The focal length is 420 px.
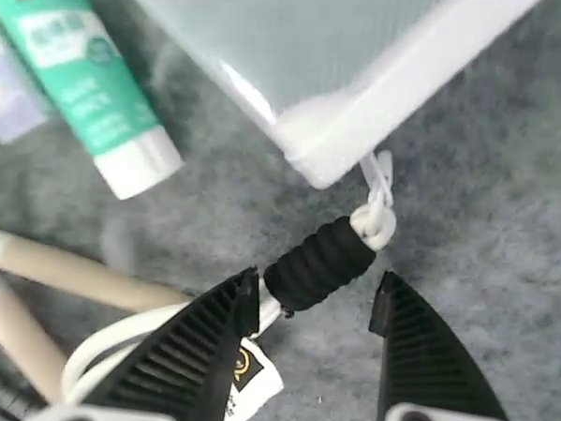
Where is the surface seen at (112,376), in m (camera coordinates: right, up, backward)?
(-0.033, -0.033, -0.084)

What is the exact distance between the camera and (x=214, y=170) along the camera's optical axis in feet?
0.413

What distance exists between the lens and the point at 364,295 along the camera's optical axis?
13.6cm

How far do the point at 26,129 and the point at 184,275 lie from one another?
2.47 inches

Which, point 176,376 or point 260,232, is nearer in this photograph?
point 176,376

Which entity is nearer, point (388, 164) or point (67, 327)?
point (388, 164)

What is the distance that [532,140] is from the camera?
0.384 ft

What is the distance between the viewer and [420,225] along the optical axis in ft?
0.417

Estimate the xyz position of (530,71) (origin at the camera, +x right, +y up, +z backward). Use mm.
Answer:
(67, 37, -112)

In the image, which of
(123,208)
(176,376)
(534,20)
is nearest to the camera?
(176,376)

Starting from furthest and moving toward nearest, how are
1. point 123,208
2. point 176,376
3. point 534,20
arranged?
point 123,208 > point 534,20 > point 176,376

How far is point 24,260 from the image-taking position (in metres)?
0.133

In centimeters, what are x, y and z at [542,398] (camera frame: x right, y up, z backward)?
(9.1, -6.5, -14.3)

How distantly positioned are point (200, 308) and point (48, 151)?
0.067 m

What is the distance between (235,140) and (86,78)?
0.042 m

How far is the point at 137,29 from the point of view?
0.115 meters

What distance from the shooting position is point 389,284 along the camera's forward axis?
4.63 inches

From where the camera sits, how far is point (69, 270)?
135 millimetres

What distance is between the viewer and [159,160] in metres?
0.120

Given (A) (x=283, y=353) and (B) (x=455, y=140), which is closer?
(B) (x=455, y=140)

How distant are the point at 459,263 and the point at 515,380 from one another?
0.050 metres

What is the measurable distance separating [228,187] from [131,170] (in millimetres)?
27
